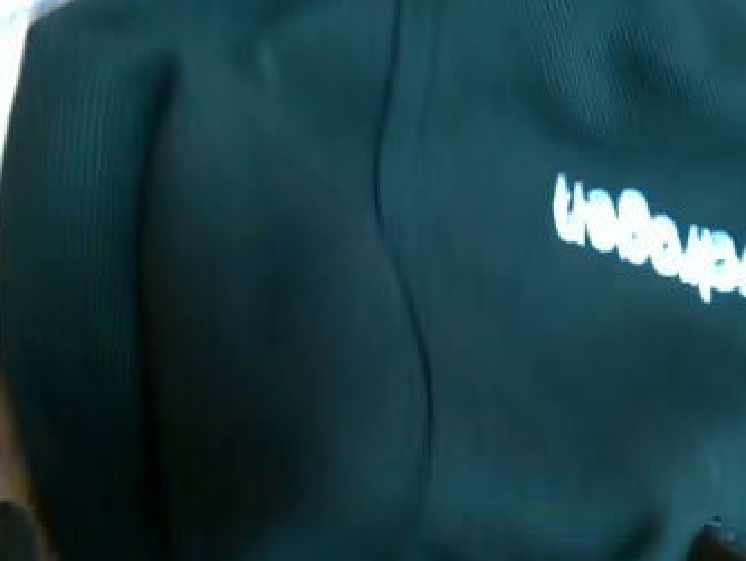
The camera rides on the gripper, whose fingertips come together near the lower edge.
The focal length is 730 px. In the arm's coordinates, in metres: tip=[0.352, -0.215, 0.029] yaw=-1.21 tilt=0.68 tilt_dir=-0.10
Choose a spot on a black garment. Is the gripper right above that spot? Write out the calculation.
Black garment: pixel (405, 374)
Spot straight below the gripper: (308, 512)
Error right in the image ≈ 0.017 m
Error up in the image ≈ 0.023 m
Image right, in the arm's axes = (cos(yaw), sin(yaw)) = (cos(-1.21), sin(-1.21)) = (0.353, -0.936)
Image up, in the arm's axes = (-sin(yaw), cos(yaw)) = (0.936, 0.353)
Move = error right * image right + error up * image up = 0.017 * (0.353, -0.936) + 0.023 * (0.936, 0.353) = (0.028, -0.008) m
New position = tip + move = (0.352, -0.215) + (0.028, -0.008) = (0.380, -0.223) m
Distance to move = sqrt(0.028^2 + (-0.008)^2) = 0.029 m
Lined up (within 0.02 m)? 0.029 >= 0.02, so no
